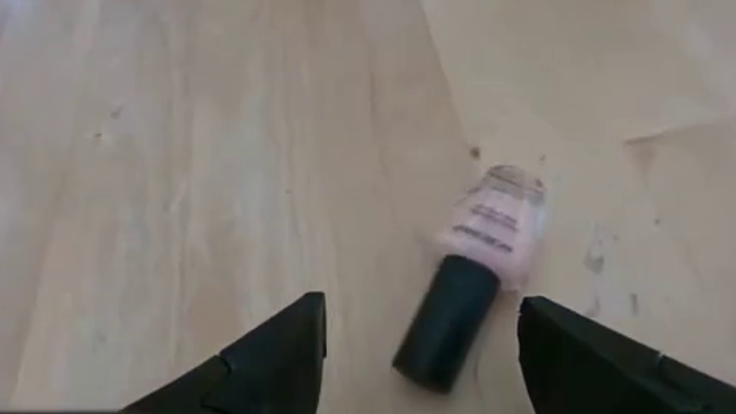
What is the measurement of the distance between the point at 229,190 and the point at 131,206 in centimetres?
3.3

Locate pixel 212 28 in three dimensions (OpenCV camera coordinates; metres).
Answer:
(-0.063, -0.072, 0.202)

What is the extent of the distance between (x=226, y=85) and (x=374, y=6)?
2.58 inches

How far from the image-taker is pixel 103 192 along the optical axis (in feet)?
0.532

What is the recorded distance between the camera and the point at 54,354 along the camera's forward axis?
0.437 ft

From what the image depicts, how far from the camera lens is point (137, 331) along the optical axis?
0.133 metres

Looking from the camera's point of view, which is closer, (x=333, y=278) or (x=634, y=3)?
(x=333, y=278)

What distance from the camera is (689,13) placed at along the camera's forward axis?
0.562ft

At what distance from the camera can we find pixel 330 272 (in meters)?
0.136

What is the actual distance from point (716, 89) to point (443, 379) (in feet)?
0.413

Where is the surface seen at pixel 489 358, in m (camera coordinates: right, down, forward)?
(0.030, 0.037, 0.118)

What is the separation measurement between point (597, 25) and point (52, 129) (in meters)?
0.201

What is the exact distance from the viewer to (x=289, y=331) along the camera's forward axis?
0.082 m

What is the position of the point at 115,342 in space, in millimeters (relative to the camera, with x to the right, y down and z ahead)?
(-69, 37, 133)

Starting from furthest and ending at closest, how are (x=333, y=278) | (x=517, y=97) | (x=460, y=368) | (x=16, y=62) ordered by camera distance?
(x=16, y=62)
(x=517, y=97)
(x=333, y=278)
(x=460, y=368)

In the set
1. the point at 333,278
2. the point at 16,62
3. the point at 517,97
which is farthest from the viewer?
the point at 16,62

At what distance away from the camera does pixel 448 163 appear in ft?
0.493

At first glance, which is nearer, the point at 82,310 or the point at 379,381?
the point at 379,381

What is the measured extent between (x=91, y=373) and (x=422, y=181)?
0.346 ft

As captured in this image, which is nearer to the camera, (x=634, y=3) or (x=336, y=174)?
(x=336, y=174)

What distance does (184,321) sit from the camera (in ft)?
0.438

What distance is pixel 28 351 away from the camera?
0.134m

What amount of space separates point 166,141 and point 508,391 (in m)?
0.135
